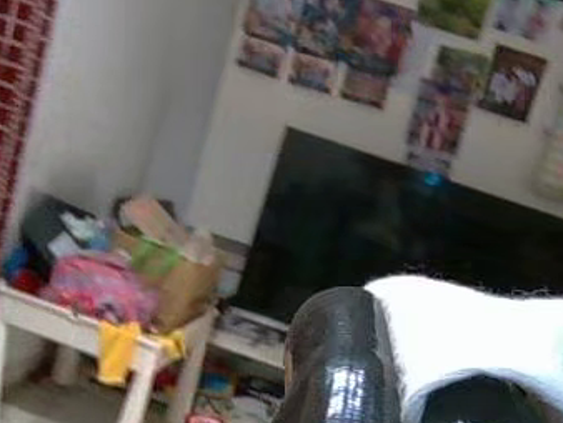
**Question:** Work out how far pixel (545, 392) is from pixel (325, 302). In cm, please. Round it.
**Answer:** 3

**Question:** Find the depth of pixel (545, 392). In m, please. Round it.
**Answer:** 0.07

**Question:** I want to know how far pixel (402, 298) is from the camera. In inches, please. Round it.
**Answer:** 3

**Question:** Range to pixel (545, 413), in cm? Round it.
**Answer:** 6

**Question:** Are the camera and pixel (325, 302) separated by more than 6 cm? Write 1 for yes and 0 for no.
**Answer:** 1

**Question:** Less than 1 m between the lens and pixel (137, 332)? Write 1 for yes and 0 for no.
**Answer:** 0

